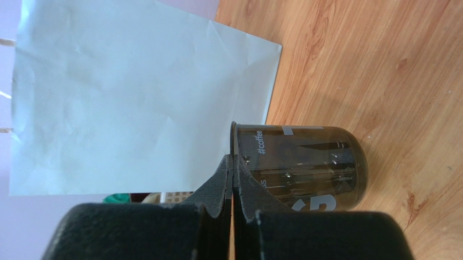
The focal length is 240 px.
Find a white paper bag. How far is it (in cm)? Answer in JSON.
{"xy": [139, 76], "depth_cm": 23.6}
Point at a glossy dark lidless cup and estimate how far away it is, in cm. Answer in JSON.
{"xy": [306, 160], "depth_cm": 16.2}
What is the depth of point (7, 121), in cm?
45.7
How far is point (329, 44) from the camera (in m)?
0.252
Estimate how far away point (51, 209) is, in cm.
56.5
